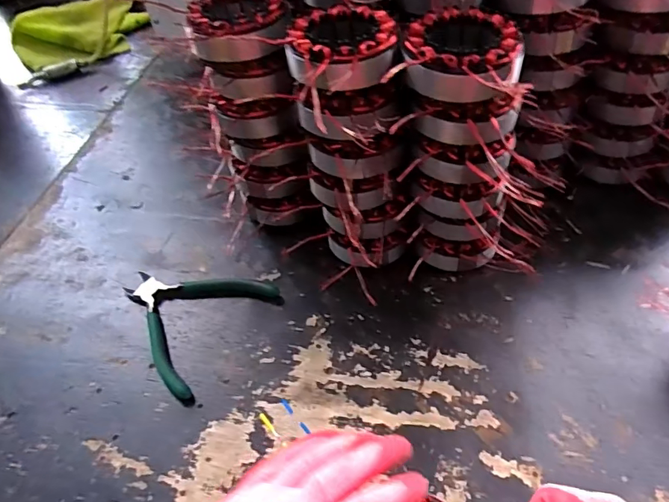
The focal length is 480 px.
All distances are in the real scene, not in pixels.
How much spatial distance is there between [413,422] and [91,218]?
42.5cm

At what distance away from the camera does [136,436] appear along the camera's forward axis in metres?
0.401

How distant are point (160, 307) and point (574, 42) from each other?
0.466 metres

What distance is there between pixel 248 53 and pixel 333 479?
324mm

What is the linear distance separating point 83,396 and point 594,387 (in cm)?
44.0

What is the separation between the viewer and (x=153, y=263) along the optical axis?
524mm

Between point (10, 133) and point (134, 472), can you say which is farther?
point (10, 133)

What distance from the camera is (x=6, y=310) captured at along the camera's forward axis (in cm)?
48.8

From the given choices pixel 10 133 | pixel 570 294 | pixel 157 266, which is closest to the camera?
pixel 570 294

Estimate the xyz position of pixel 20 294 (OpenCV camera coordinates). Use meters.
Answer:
(-0.312, 0.043, 0.496)

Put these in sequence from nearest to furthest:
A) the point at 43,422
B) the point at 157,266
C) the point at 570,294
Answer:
the point at 43,422 < the point at 570,294 < the point at 157,266

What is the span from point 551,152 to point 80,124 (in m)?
0.619

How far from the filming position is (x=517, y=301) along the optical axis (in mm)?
460

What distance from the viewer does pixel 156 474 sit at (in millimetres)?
380

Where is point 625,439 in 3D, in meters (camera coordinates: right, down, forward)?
(0.229, 0.148, 0.367)

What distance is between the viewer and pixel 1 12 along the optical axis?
1.033 meters

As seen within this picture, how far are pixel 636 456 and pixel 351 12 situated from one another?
0.416 meters

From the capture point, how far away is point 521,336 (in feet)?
1.433

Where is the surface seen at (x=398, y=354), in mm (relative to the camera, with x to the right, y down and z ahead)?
(59, 94, 435)

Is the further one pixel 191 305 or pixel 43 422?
pixel 191 305

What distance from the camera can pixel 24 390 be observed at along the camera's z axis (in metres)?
0.438

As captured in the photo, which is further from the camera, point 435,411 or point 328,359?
point 328,359

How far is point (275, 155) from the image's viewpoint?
0.492 meters
